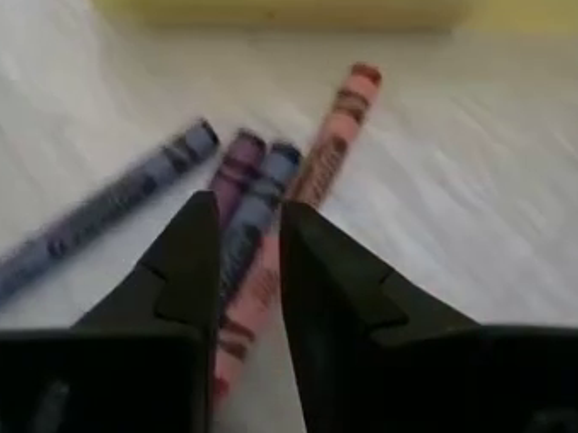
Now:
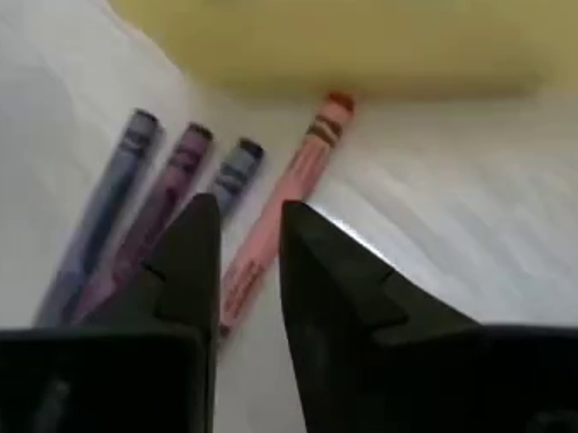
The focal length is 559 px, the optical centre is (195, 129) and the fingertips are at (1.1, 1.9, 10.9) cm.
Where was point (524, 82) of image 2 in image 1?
[442, 16]
